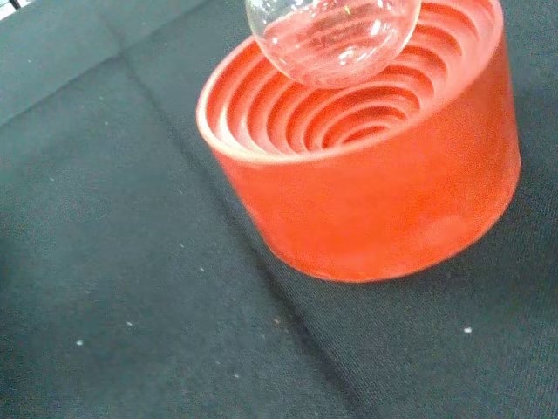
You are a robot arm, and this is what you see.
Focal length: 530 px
(1) Is it the case that the spot at pixel 268,195 is closer to the camera than the spot at pixel 82,335? Format: JSON
Solution: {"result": true}
(2) Please compute the straight-line distance between the black-cloth tabletop @ 113,288 and the spot at pixel 252,254. Answer in metres. Format: JSON
Solution: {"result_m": 0.057}
(3) What is the distance between the camera and the black-cloth tabletop @ 113,288 (metres)? Format: JSON
Solution: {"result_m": 0.203}
